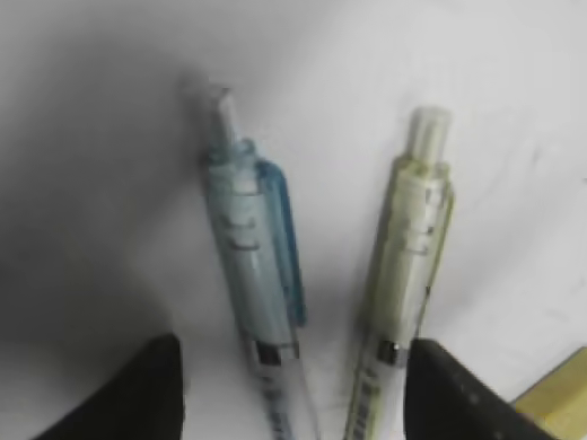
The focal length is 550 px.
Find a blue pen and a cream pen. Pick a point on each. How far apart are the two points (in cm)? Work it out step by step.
Blue pen: at (257, 319), depth ≈ 11.4 cm
Cream pen: at (401, 307), depth ≈ 12.4 cm
Difference in the image plane ≈ 3.2 cm
Depth difference = 12.4 − 11.4 = 1.0 cm
Straight-line distance = √(difference in the image plane² + depth difference²) = √(3.2² + 1.0²) = 3.4 cm
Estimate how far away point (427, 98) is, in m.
0.111
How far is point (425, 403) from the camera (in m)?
0.106
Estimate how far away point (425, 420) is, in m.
0.106
